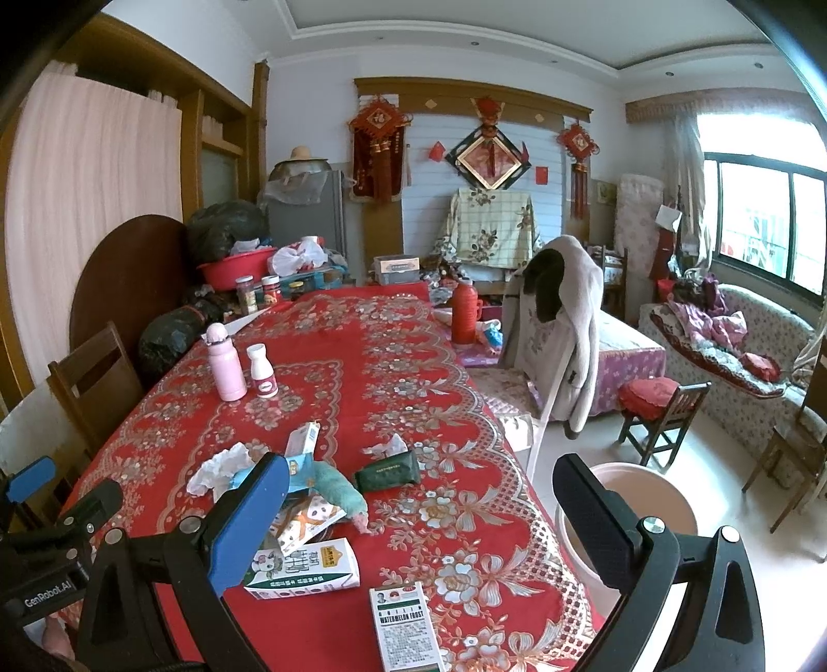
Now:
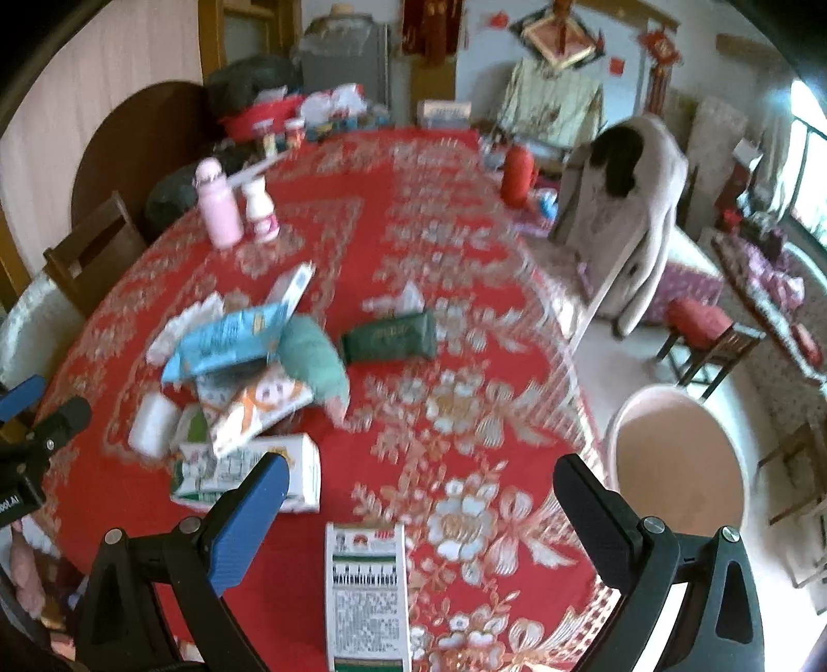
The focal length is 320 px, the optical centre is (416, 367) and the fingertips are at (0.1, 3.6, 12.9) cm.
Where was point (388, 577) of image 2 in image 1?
[416, 612]
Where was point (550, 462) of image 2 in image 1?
[510, 534]
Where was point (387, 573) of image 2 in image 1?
[416, 610]
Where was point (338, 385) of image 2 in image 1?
[360, 505]
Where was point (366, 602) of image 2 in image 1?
[405, 631]
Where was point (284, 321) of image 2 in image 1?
[312, 466]
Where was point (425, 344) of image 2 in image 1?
[412, 474]
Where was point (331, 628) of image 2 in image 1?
[384, 653]
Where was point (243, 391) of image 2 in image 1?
[298, 512]
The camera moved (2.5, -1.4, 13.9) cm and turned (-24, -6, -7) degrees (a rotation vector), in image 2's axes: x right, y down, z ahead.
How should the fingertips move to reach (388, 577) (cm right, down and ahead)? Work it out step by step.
Match in image 1: (416, 612)
Lens distortion: too large to triangulate
Estimated depth ≈ 16.3 cm
Right of the camera ≈ -1.7 cm
Down from the camera ≈ 12.7 cm
Offset = (right, down, depth) - fingertips = (-1.7, 12.7, 16.3) - (0.1, 3.6, 12.9) = (-1.8, 9.1, 3.4) cm
Between the fingers? no
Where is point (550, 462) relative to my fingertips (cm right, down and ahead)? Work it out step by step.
Match in image 1: (510, 534)
Lens distortion: too large to triangulate
Estimated depth ≈ 23.8 cm
Right of the camera ≈ 11.0 cm
Down from the camera ≈ 7.8 cm
Offset = (right, down, depth) - fingertips = (11.0, 7.8, 23.8) - (0.1, 3.6, 12.9) = (10.9, 4.2, 10.9) cm
Between the fingers? no
